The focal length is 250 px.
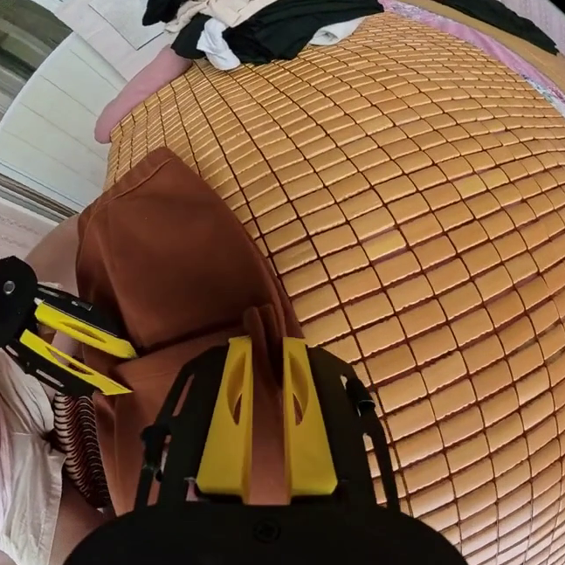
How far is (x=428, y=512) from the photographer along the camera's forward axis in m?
0.119

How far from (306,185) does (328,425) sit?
0.244m

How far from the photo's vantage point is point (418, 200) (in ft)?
0.726

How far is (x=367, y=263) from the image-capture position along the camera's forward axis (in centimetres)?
21.5

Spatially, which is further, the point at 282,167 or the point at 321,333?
the point at 282,167

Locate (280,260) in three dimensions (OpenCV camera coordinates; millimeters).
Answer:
(-2, -21, 236)

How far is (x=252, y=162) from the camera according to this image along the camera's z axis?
29.4 cm

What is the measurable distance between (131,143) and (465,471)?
753 millimetres

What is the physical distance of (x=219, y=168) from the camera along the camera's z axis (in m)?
0.310

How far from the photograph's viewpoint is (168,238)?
9.05 inches

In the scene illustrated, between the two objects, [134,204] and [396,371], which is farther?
[134,204]

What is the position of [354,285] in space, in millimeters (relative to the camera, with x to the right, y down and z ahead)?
(63, 2, 211)

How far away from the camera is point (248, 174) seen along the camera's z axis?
0.289 m

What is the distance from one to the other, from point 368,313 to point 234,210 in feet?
0.596

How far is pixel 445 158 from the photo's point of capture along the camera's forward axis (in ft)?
0.750

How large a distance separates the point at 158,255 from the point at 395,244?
22.5 cm

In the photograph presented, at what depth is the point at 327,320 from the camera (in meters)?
0.206

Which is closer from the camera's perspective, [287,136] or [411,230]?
[411,230]

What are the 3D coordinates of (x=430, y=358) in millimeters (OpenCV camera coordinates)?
(121, 55, 171)

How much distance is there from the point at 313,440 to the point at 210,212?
218mm

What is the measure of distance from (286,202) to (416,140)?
6.83 inches
